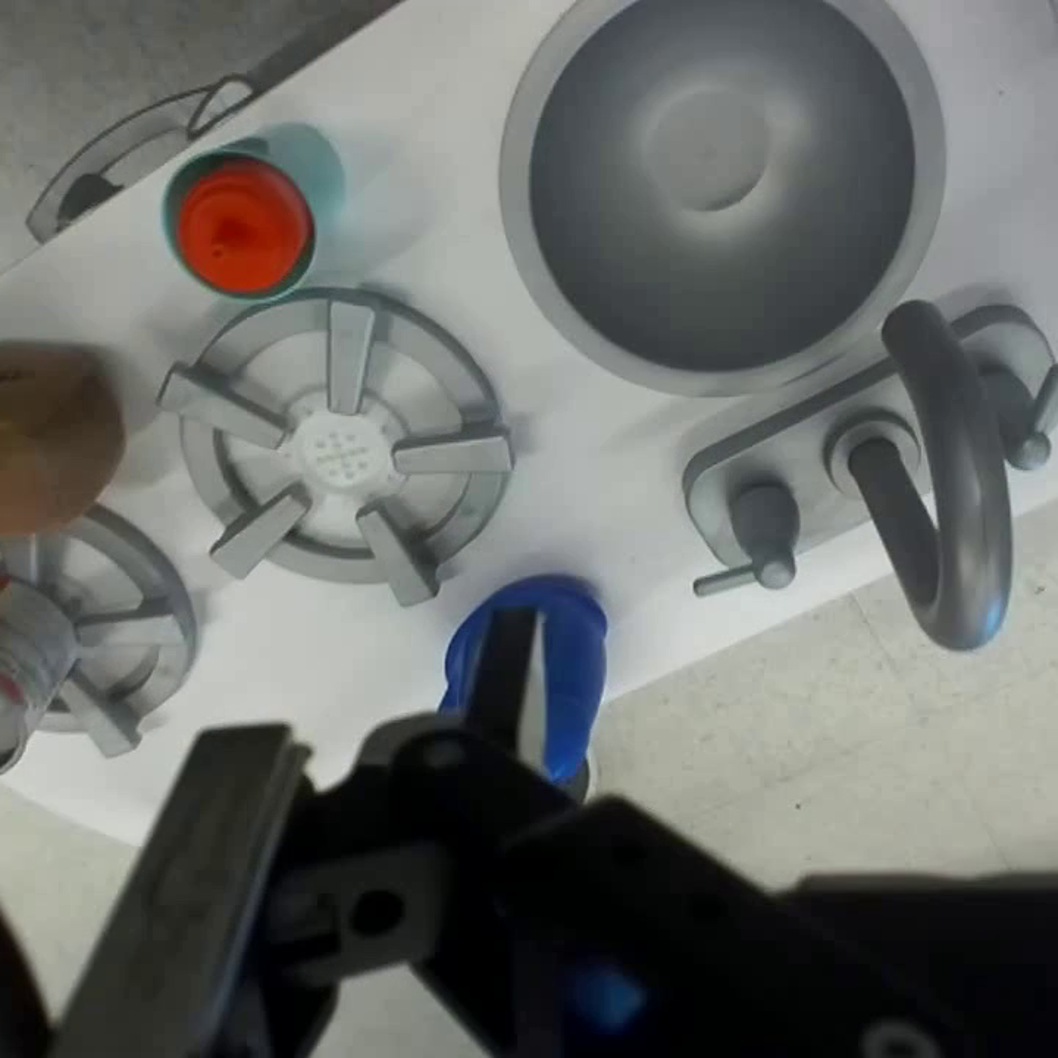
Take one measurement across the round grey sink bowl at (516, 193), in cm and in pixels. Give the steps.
Physical size ≈ 16.6 cm
Edge pixels: (500, 198), (941, 198)
Apparent size = 941 − 500 = 441 px
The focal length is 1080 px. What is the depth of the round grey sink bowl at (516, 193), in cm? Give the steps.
Distance = focal length × physical size ÷ apparent size = 1080 × 16.6 ÷ 441 = 40.7 cm
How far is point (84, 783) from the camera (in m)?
0.54
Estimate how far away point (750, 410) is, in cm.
44.9
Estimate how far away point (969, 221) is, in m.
0.41
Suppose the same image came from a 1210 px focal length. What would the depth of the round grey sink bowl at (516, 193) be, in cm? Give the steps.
Distance = focal length × physical size ÷ apparent size = 1210 × 16.6 ÷ 441 = 45.5 cm
